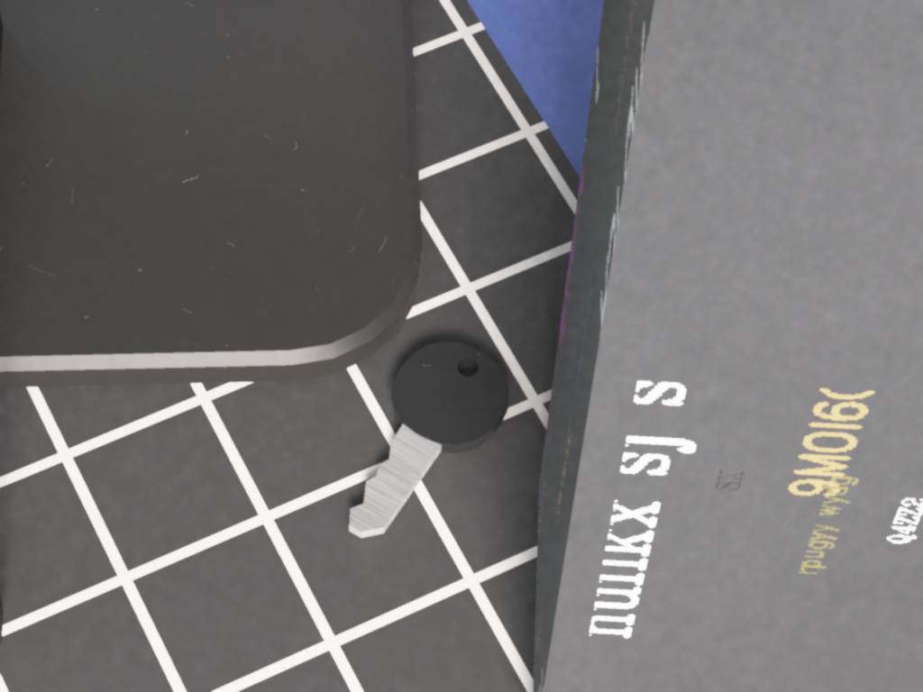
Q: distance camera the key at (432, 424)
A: 47.0 centimetres
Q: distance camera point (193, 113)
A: 49.7 centimetres
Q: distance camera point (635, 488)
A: 34.8 centimetres
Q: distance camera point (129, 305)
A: 47.4 centimetres
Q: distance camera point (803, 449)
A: 33.6 centimetres
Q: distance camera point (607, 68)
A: 32.8 centimetres
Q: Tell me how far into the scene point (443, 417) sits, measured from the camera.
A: 47.1 centimetres
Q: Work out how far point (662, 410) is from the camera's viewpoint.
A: 32.9 centimetres
